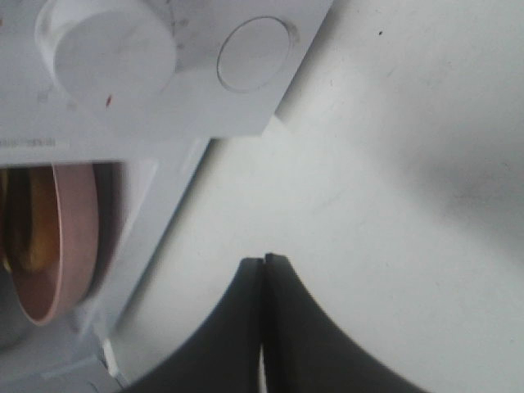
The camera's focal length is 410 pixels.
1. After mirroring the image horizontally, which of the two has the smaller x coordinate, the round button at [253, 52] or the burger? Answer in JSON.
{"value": "the round button"}
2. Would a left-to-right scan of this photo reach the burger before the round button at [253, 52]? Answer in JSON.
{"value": "yes"}
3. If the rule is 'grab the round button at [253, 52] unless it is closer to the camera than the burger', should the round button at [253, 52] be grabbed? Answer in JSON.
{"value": "no"}
